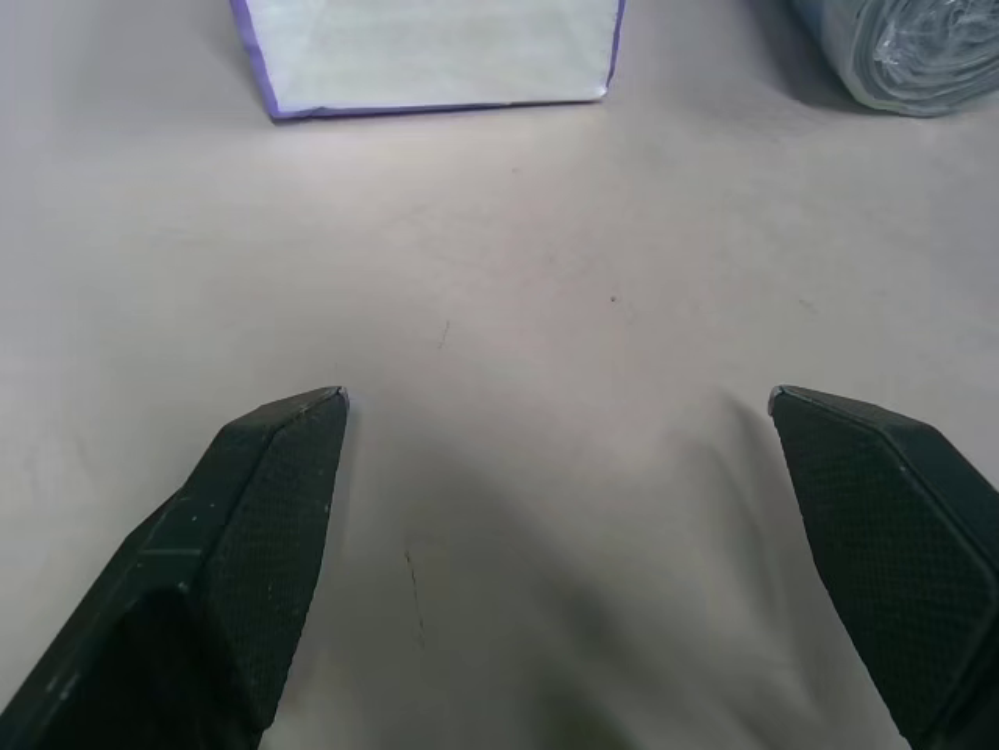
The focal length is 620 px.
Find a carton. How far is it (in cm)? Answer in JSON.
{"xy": [430, 55], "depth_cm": 14.4}
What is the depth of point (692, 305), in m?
0.12
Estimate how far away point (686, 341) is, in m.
0.12
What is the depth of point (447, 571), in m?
0.09
